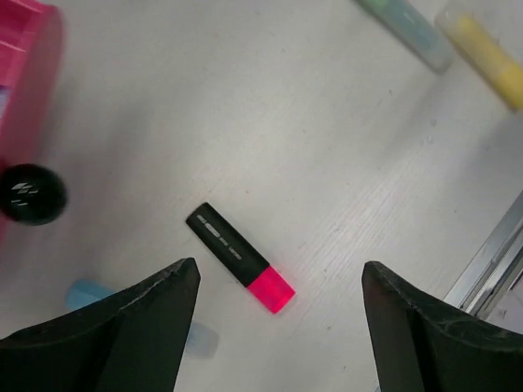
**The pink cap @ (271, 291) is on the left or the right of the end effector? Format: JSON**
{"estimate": "left"}

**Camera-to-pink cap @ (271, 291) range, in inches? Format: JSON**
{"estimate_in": 11.5}

